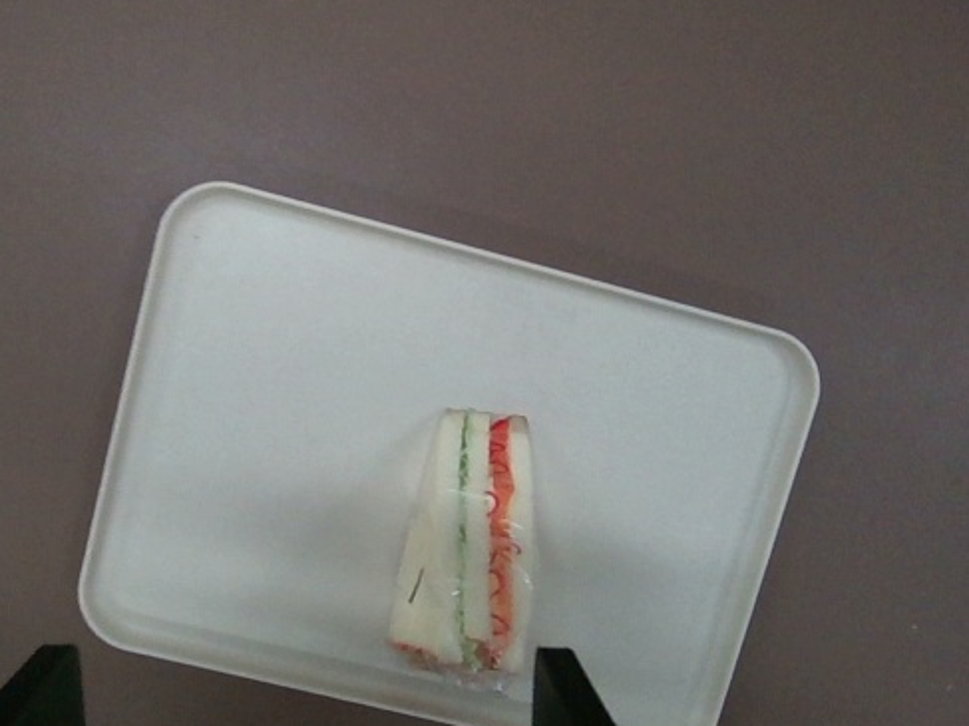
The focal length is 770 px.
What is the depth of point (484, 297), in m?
0.43
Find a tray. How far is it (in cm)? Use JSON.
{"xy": [287, 400], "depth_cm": 42.8}
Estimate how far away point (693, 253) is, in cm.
42.9
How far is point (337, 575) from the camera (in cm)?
43.9
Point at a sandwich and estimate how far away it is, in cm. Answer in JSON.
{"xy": [472, 549], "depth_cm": 37.2}
